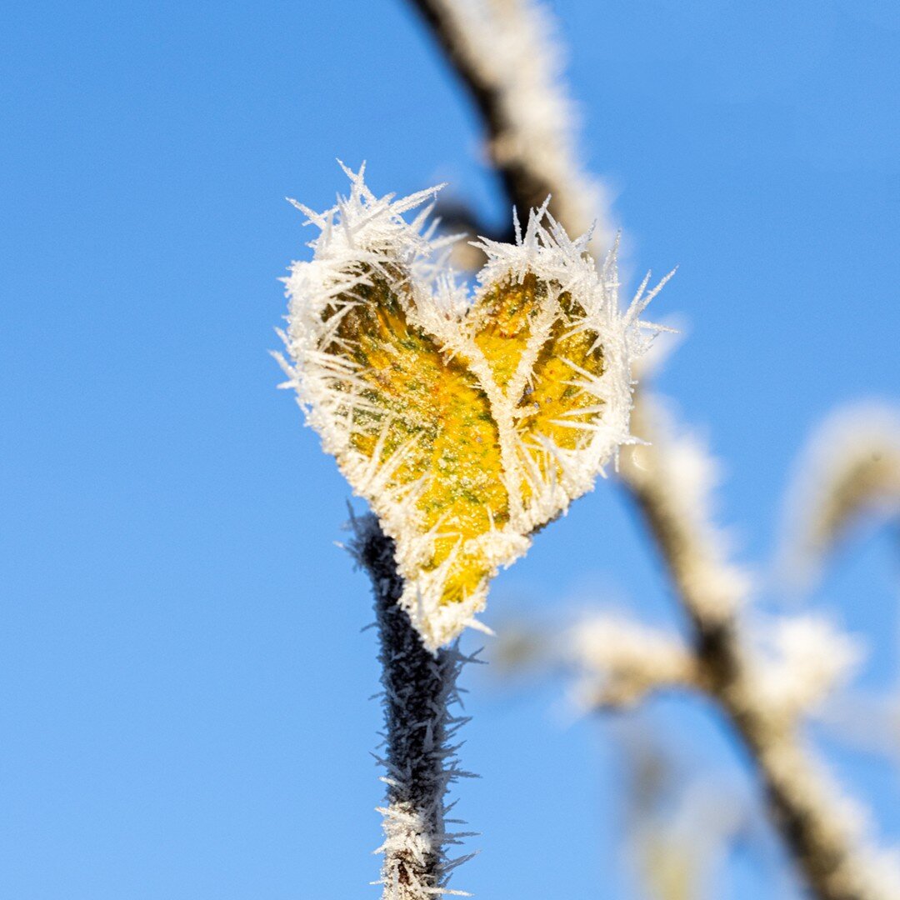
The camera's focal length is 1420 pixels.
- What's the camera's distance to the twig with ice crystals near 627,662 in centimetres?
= 14.2
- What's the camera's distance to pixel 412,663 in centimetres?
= 6.3
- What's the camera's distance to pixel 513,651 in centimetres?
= 16.8
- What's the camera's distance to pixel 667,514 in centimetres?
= 12.4
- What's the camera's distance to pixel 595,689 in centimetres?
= 14.3
